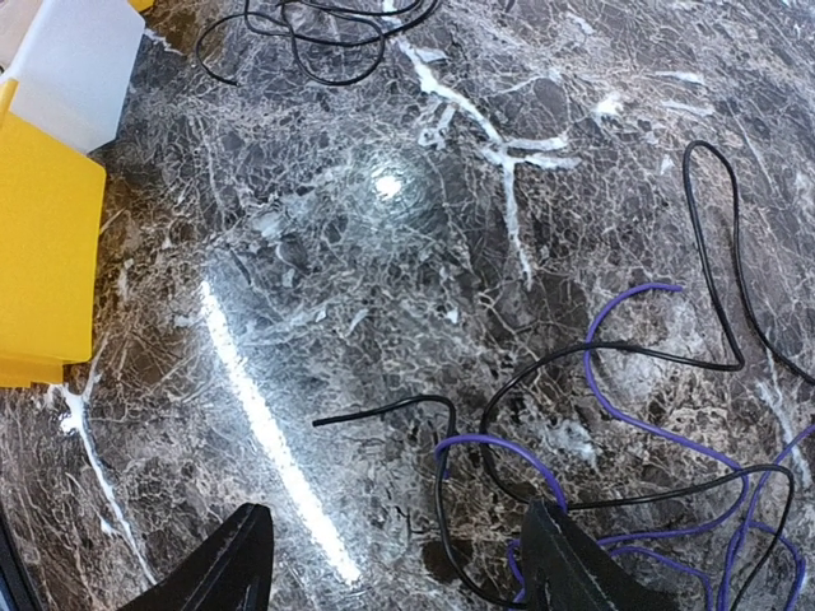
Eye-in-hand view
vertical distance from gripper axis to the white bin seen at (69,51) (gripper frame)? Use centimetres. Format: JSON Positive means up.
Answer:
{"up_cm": 13.8}
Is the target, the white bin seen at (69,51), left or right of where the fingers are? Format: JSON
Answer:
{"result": "left"}
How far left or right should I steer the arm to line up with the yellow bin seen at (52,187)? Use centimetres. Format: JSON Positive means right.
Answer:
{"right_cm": -15.5}
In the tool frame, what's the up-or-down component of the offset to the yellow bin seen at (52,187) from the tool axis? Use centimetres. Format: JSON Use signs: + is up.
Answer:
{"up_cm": 7.1}
